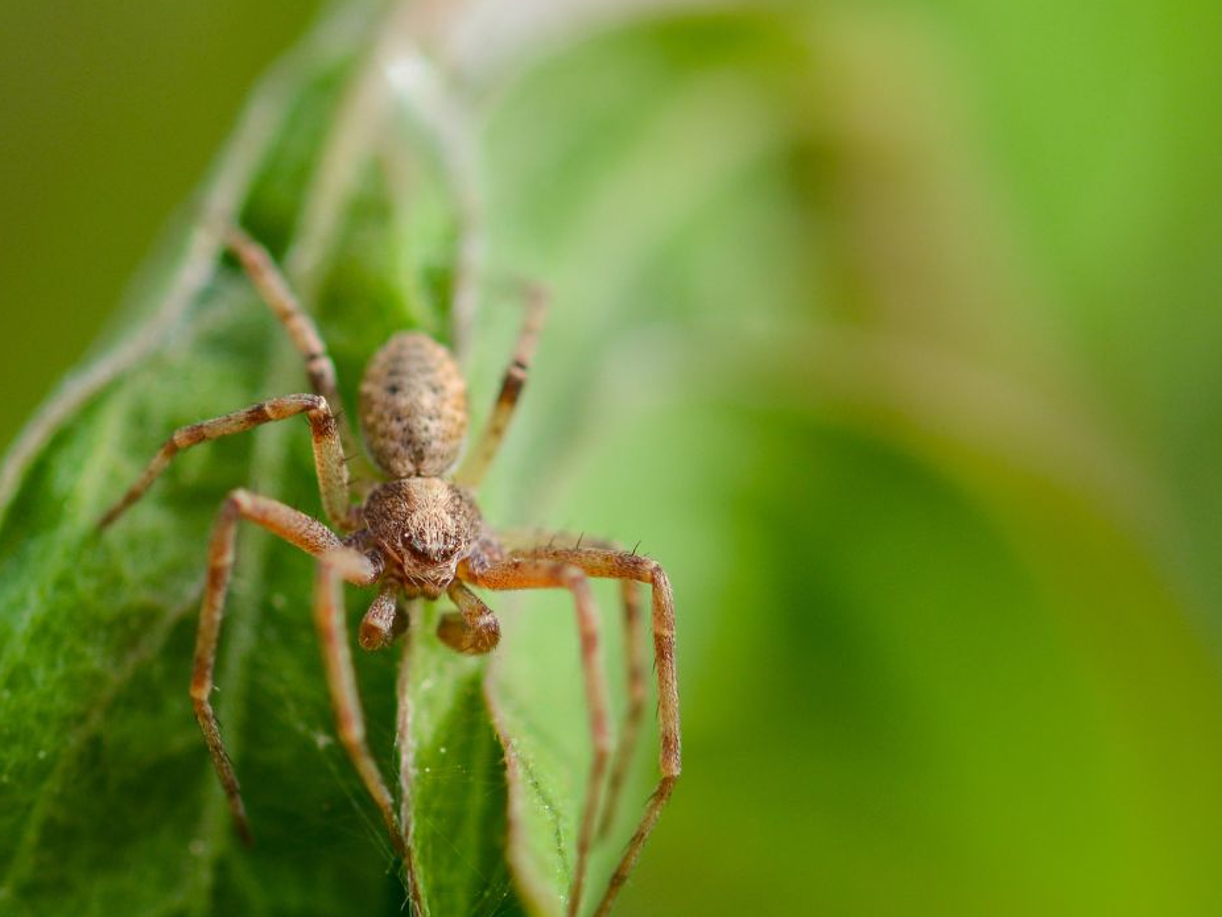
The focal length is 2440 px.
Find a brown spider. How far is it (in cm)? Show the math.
Position in the image: (422, 549)
Edges: (226, 232), (644, 841)
Size in the image = √((644 - 226)² + (841 - 232)²) = 739 px
Physical size ≈ 1.4 cm
Distance = focal length × physical size / size in the image = 2440 × 1.4 / 739 = 4.6 cm
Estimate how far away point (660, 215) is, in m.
0.049
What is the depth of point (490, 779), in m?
0.037
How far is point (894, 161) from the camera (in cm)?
5.7
